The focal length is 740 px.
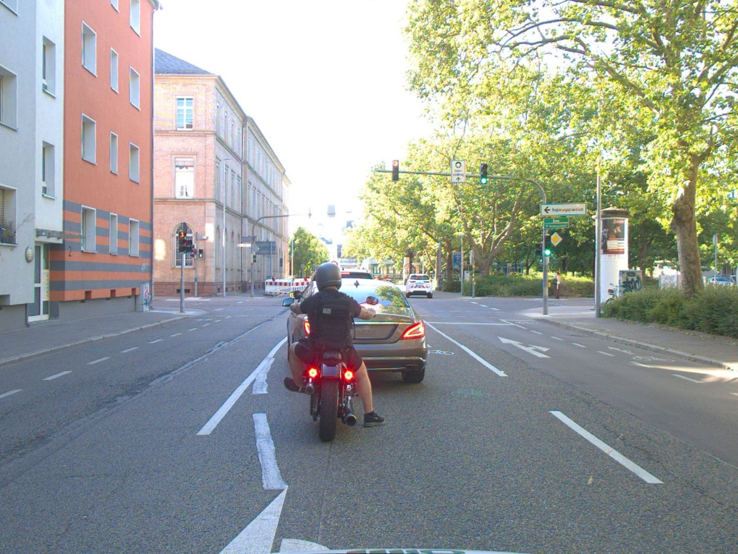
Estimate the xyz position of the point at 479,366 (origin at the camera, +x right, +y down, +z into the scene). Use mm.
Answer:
(1866, 1443, 12576)

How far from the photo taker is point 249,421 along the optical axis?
788cm

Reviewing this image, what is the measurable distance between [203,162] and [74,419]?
41.5 meters

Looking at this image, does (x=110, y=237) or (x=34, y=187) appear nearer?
(x=34, y=187)

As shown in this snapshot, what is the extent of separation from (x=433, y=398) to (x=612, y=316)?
706 inches

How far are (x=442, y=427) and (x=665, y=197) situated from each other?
16.8 metres

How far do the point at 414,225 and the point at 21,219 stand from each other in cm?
5462

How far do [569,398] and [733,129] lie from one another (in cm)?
1491

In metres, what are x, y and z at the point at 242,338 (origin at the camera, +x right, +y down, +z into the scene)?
(-3.10, 1.44, 18.30)

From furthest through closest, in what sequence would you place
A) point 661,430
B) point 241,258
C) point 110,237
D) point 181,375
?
point 241,258 → point 110,237 → point 181,375 → point 661,430

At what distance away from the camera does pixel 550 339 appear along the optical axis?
61.6 ft

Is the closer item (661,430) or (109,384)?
(661,430)

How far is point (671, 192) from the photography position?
2161 cm

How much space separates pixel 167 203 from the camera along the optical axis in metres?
48.0

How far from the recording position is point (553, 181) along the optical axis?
50254 mm

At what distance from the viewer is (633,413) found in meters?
8.56

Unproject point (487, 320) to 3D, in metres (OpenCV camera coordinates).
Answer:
(4.18, 1.45, 26.34)

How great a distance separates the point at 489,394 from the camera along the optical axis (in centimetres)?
960

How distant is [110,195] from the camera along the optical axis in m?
25.8

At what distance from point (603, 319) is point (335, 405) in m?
20.1

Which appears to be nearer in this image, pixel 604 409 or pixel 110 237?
pixel 604 409

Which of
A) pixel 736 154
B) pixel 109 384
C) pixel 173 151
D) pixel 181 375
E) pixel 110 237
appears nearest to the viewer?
pixel 109 384

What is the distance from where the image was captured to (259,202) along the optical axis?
6966 centimetres
